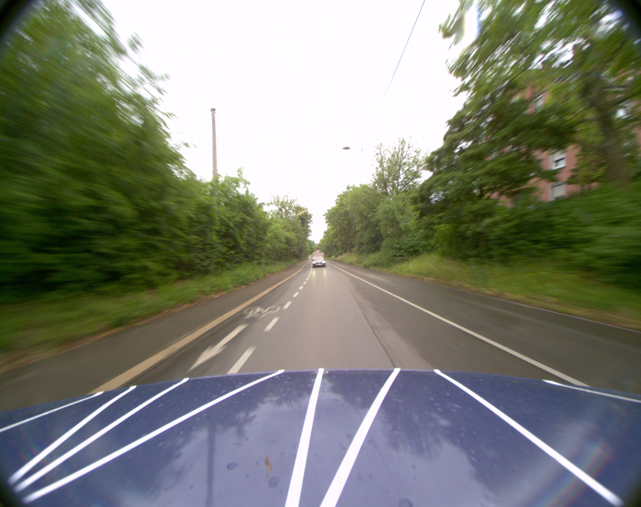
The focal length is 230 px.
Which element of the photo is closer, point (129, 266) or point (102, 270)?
point (102, 270)

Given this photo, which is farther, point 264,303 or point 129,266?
point 264,303

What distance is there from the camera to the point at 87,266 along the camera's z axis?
4.84 metres

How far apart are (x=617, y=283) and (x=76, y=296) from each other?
1259 cm

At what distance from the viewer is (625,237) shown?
4.76 m

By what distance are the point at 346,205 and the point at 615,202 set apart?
4371 centimetres

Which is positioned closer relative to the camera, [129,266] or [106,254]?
[106,254]

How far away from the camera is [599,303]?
18.0 feet

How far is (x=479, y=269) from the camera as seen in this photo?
33.5 ft

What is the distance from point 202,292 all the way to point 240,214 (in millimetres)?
5036

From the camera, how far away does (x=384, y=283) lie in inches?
524

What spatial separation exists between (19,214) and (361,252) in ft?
118

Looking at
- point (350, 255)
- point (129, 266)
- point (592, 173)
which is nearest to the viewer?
point (129, 266)

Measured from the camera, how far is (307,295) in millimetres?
9496

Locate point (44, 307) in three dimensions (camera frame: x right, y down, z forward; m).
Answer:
(-5.24, 0.97, 4.25)

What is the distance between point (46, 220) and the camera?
4.60 metres

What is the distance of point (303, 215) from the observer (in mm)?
51625

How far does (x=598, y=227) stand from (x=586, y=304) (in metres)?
2.26

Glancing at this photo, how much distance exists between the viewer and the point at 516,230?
931cm

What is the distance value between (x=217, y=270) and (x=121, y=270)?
5053 mm

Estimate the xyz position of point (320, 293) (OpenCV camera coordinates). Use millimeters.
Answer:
(-58, 1649, 9875)

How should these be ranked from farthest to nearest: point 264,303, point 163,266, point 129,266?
1. point 264,303
2. point 163,266
3. point 129,266

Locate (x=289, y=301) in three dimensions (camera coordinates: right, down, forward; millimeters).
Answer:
(-1210, 1692, 8389)
